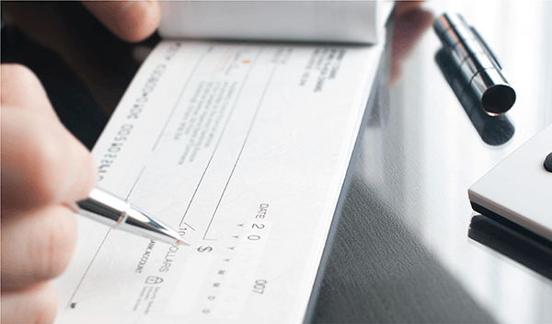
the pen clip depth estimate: 341 mm
